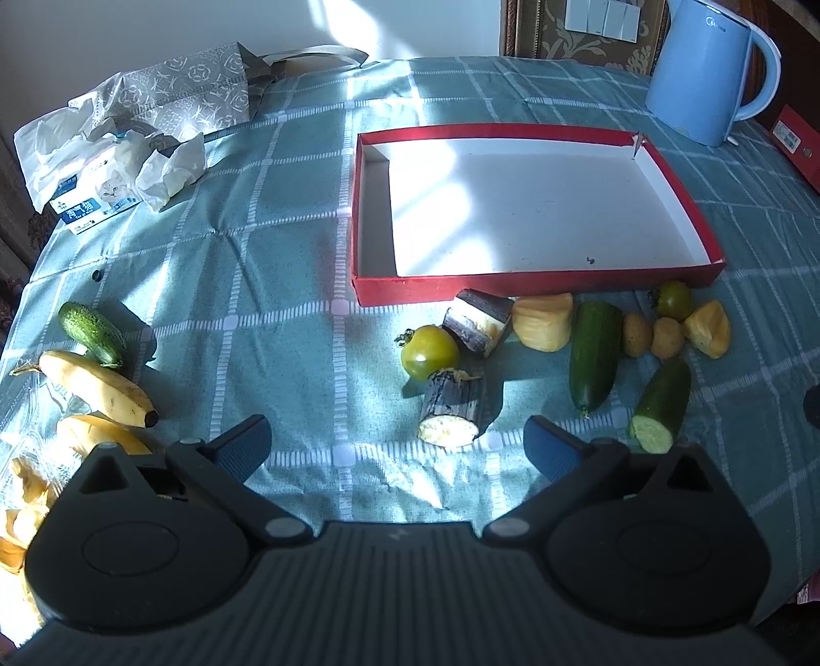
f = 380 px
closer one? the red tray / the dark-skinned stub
The dark-skinned stub

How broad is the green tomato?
Around 35 mm

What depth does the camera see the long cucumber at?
Around 216 mm

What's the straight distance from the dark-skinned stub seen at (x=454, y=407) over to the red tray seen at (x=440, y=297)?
Around 87 mm

